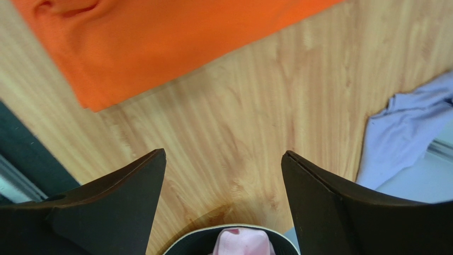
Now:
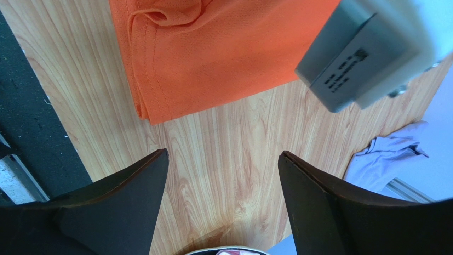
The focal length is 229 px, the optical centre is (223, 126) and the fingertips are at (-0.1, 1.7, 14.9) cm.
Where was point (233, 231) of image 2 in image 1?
[236, 210]
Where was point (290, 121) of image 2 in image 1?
[267, 86]
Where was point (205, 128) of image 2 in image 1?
[164, 103]
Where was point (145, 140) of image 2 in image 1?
[103, 121]
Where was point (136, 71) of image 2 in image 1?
[61, 62]
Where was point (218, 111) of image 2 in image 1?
[173, 84]
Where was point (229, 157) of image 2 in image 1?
[204, 132]
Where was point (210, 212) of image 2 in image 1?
[202, 191]
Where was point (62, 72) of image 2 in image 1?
out of view
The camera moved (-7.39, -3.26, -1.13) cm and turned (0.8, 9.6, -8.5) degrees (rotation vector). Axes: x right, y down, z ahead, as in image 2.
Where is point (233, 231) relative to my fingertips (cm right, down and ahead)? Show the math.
Match in image 1: (236, 210)
Lens distortion: small
Corrected for the turn = (236, 210) rotated by (-0.8, -9.6, 8.5) degrees = (185, 213)
Disparity in x = 185 − 233 = -48 px
Pixels from centre = 185 − 223 = -38 px
Depth = (focal length × move right − pixels from centre × move ahead) ÷ disparity = (229 × (-7.39) − (-38) × (-1.13)) ÷ (-48) = (-1692.31 − 42.94) ÷ (-48) = -1735.25 ÷ (-48) = 36.2 cm
Right of the camera = (x − centre x) × depth ÷ focal length = (233 − 223) × 36.2 ÷ 229 = 1.6 cm
Down from the camera = (y − centre y) × depth ÷ focal length = (231 − 126) × 36.2 ÷ 229 = 16.6 cm
Offset = (right, down, depth) − fingertips = (1.6, 16.6, 36.2) − (-0.1, 1.7, 14.9) = (1.7, 14.9, 21.3) cm
Is that point where the fingertips would close? no
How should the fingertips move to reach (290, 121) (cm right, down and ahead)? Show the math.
Match in image 1: (267, 86)
Lens distortion: small
Corrected for the turn = (267, 86) rotated by (-0.8, -9.6, 8.5) degrees = (233, 94)
Disparity in x = 233 − 290 = -57 px
Pixels from centre = 233 − 223 = 10 px
Depth = (focal length × move right − pixels from centre × move ahead) ÷ disparity = (229 × (-7.39) − 10 × (-1.13)) ÷ (-57) = (-1692.31 − (-11.3)) ÷ (-57) = -1681.01 ÷ (-57) = 29.5 cm
Right of the camera = (x − centre x) × depth ÷ focal length = (290 − 223) × 29.5 ÷ 229 = 8.6 cm
Down from the camera = (y − centre y) × depth ÷ focal length = (121 − 126) × 29.5 ÷ 229 = -0.6 cm
Offset = (right, down, depth) − fingertips = (8.6, -0.6, 29.5) − (-0.1, 1.7, 14.9) = (8.7, -2.3, 14.6) cm
Is that point where the fingertips would close? no
